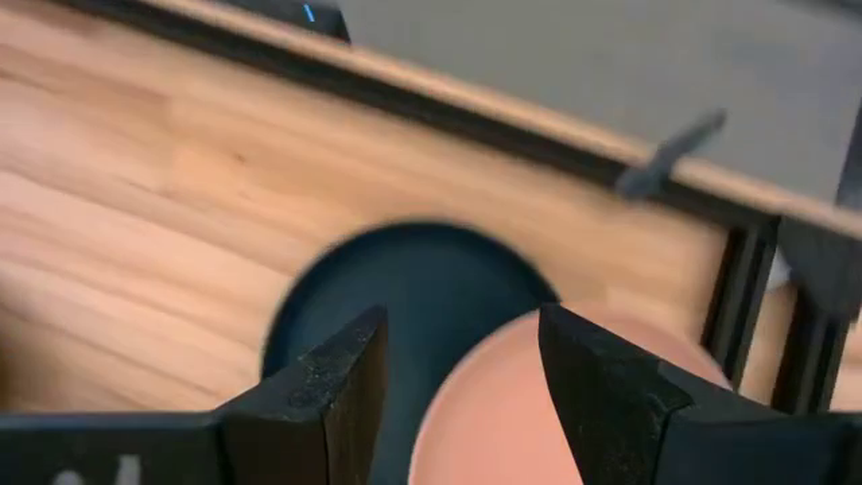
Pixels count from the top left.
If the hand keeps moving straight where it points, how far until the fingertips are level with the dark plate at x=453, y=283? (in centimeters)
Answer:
17.6 cm
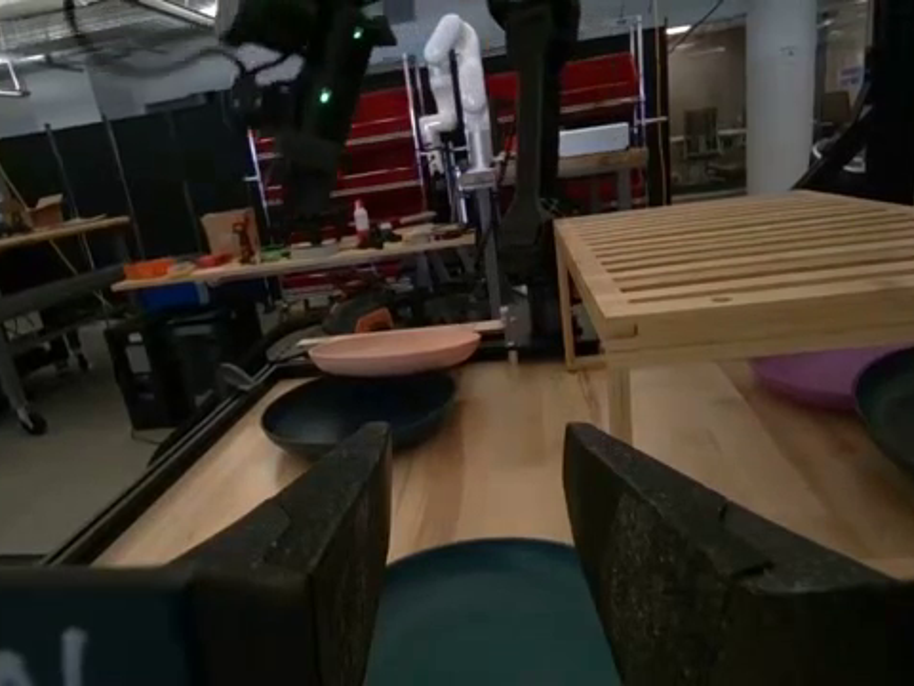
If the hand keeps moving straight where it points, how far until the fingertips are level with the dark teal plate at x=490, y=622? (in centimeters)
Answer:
16.8 cm
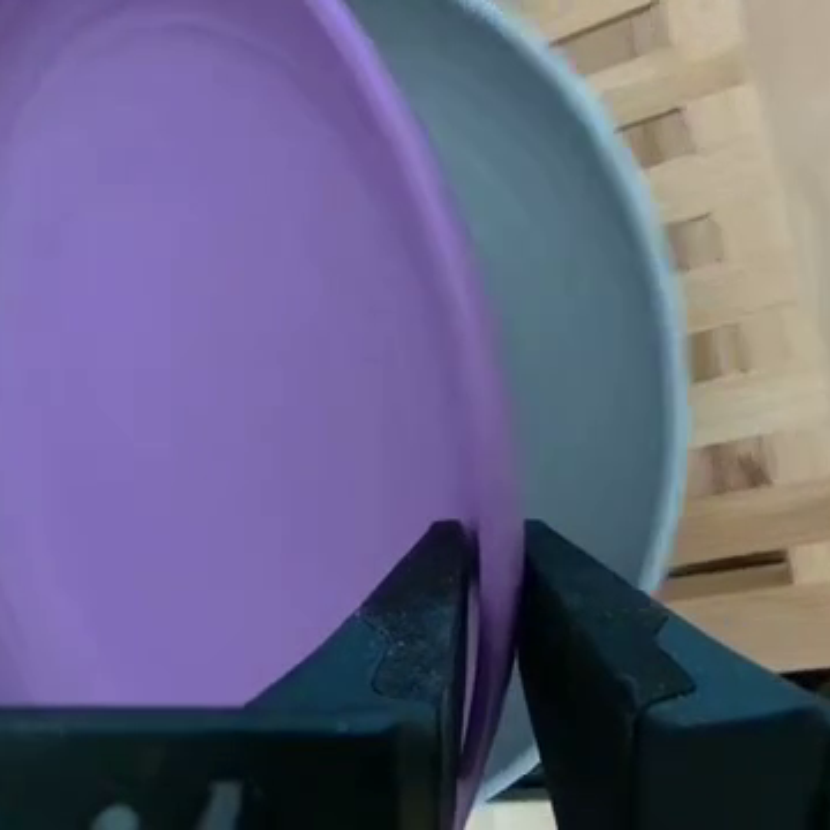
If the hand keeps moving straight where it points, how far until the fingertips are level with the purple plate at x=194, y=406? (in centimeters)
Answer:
6.0 cm
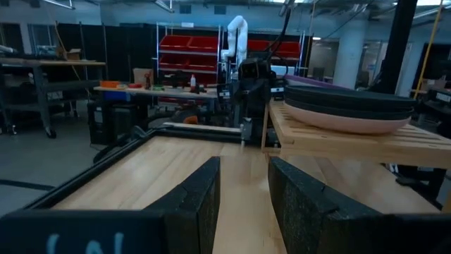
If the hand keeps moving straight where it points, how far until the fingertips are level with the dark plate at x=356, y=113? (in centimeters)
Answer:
20.0 cm
